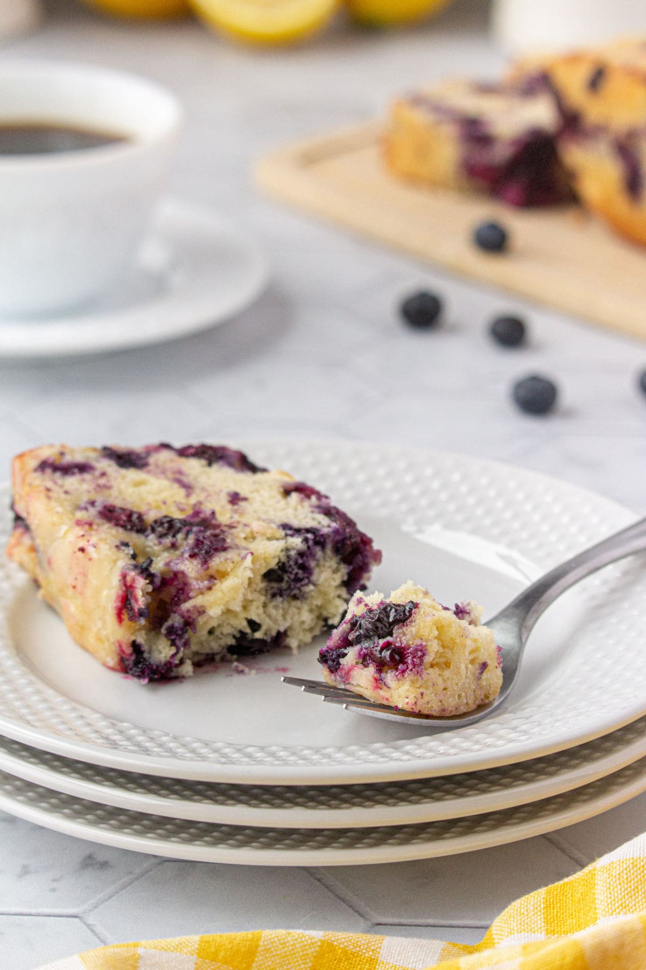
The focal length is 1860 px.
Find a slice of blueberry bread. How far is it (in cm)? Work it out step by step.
Pixel: (181, 552)
Edges: (15, 526), (364, 581)
Size in pixels = √((364 - 15)² + (581 - 526)²) = 353 px
Physical size ≈ 9.0 cm
Depth = focal length · physical size / size in pixels = 1860 · 9.0 / 353 = 47.4 cm
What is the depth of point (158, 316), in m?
0.67
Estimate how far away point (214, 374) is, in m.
0.69
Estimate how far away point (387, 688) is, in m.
0.43
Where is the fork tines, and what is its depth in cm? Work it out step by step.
Pixel: (335, 693)
Edges: (281, 677), (392, 712)
Size in pixels = √((392 - 281)² + (712 - 677)²) = 116 px
Physical size ≈ 2.7 cm
Depth = focal length · physical size / size in pixels = 1860 · 2.7 / 116 = 43.3 cm
